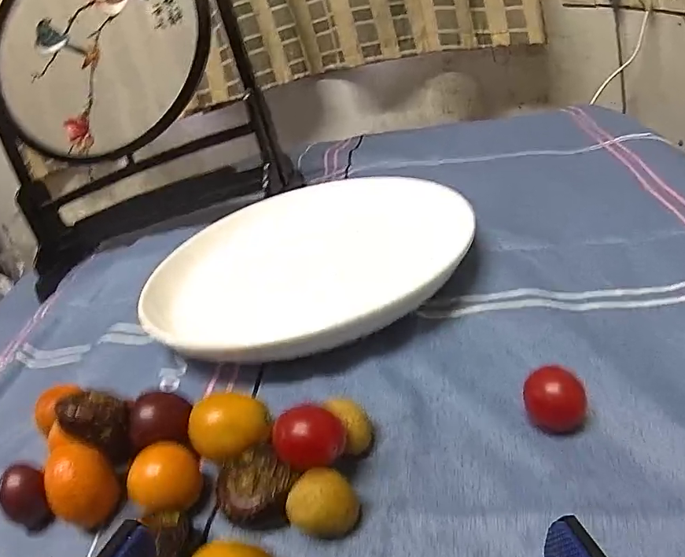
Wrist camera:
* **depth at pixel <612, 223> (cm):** 34.5
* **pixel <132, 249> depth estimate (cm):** 58.1
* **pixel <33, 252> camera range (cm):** 150.2
